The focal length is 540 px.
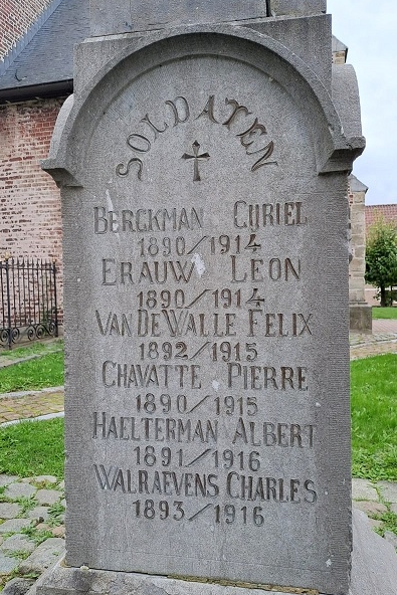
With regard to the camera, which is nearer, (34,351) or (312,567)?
(312,567)

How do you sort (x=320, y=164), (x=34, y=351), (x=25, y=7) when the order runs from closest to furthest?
(x=320, y=164), (x=34, y=351), (x=25, y=7)

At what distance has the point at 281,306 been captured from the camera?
6.83 feet

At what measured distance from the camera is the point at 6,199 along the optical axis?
12.4m

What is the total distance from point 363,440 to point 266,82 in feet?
11.3

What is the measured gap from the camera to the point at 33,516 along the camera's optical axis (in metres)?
3.38

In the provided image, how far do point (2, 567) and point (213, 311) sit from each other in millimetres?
1861

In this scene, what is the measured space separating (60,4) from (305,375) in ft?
55.8

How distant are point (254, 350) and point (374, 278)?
100 feet

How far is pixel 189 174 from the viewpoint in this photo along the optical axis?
2154mm

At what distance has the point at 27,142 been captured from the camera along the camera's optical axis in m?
12.3

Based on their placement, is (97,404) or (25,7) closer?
(97,404)

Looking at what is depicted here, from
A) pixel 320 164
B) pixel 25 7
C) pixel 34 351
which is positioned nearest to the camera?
pixel 320 164

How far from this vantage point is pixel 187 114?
2.15 meters

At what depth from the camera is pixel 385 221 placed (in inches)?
1424

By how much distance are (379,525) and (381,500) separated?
39 cm

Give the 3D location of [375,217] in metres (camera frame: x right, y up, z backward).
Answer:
(12.78, 5.77, -39.13)

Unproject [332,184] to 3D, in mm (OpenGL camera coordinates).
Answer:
(500, 423, -2027)

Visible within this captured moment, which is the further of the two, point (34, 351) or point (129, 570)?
point (34, 351)

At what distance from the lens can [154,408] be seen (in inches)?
86.6

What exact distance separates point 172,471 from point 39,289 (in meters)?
10.6

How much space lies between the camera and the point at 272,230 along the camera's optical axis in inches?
82.1

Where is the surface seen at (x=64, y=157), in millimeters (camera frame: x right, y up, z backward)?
(-527, 552, -2125)
